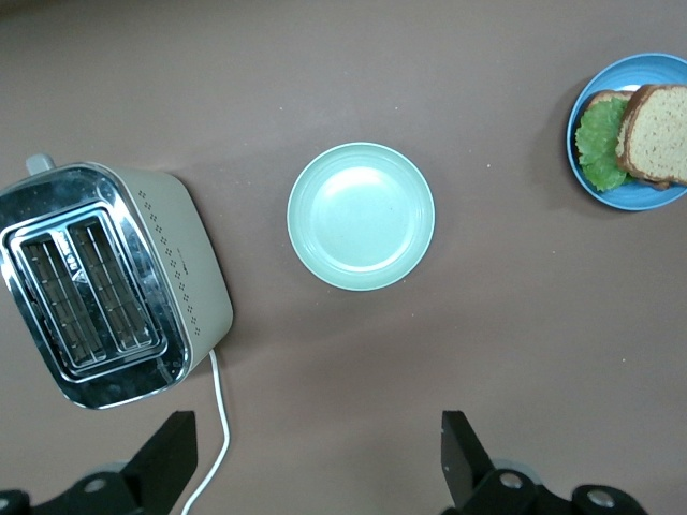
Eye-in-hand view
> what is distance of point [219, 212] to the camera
23.2 in
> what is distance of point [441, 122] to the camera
22.3 in
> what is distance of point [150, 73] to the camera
22.1 in
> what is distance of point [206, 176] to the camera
22.9 in
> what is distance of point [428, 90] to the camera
22.1 in
